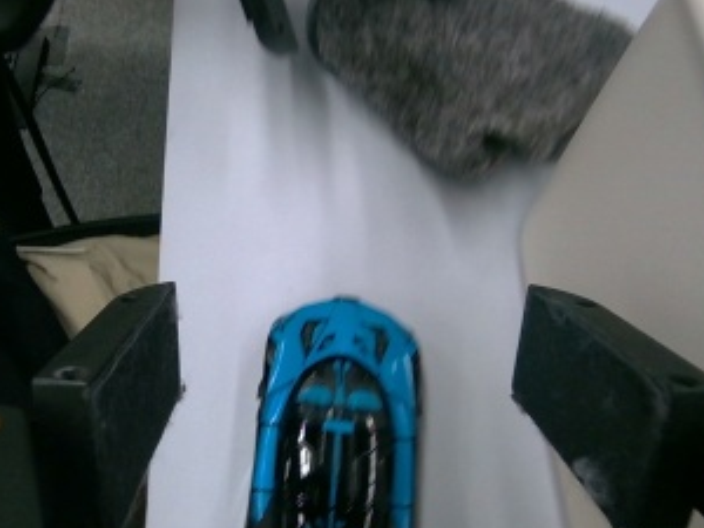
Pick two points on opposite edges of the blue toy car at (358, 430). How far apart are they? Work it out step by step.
Actual span: about 6.4 cm
Edge pixels: (255, 426), (417, 433)
Apparent span = sqrt((417 - 255)^2 + (433 - 426)^2) = 162 px
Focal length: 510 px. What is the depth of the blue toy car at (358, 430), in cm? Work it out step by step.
Distance = focal length * actual span / apparent span = 510 * 6.4 / 162 = 20.1 cm
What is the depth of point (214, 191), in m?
0.282
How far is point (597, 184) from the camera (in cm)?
19.1
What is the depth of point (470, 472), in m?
0.214
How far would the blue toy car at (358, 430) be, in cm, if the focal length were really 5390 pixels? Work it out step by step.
Distance = focal length * actual span / apparent span = 5390 * 6.4 / 162 = 212.9 cm
